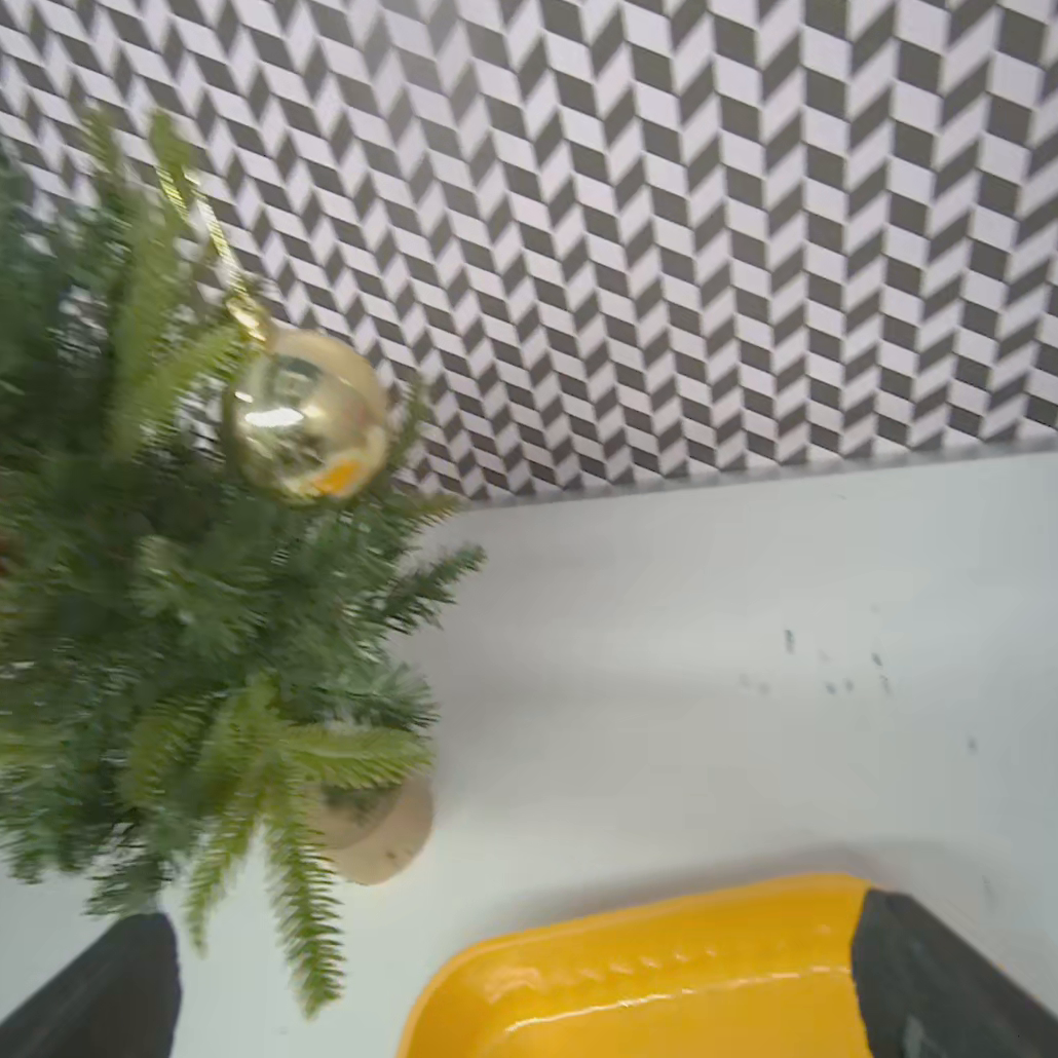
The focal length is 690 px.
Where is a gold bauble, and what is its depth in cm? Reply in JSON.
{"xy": [306, 400], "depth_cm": 22.7}
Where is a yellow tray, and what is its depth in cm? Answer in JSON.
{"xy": [669, 1020], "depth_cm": 33.9}
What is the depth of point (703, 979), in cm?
34.5
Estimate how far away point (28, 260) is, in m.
0.244
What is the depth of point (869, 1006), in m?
0.075
